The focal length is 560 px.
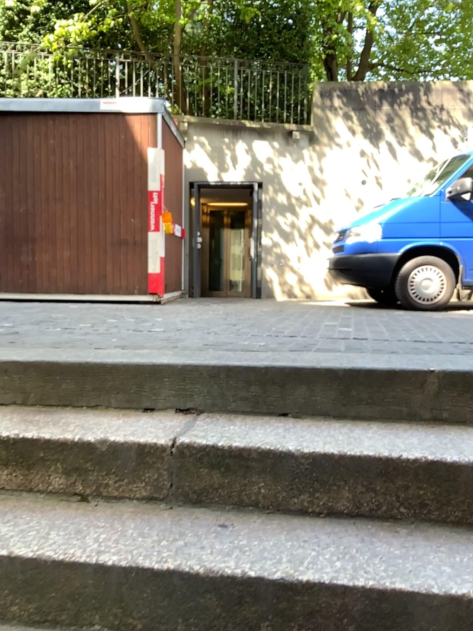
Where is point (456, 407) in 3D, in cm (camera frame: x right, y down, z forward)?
(63, 26, 162)

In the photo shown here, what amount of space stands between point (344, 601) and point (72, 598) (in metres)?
0.57

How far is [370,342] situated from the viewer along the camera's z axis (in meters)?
2.16

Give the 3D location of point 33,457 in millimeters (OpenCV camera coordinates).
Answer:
(-557, 389, 1547)

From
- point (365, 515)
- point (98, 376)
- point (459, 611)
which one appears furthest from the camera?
point (98, 376)

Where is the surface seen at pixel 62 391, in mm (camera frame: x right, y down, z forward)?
(-568, 249, 1835)

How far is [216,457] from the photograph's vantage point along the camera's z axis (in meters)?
1.45

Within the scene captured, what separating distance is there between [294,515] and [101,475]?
1.72 ft

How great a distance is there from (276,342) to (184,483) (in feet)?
2.95

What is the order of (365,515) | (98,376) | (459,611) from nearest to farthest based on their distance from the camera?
(459,611) < (365,515) < (98,376)

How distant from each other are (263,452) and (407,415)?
1.59ft

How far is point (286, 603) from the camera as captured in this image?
44.7 inches

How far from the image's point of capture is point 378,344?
210cm

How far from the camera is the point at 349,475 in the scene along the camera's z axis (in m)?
1.40

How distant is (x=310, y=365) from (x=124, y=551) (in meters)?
0.77

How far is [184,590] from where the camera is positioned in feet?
3.84

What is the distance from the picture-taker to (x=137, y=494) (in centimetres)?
150

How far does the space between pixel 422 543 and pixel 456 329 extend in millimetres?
1347

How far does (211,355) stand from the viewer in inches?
76.9

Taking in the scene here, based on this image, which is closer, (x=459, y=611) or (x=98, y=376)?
(x=459, y=611)

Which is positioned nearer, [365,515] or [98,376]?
[365,515]

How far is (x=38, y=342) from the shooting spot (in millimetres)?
2290
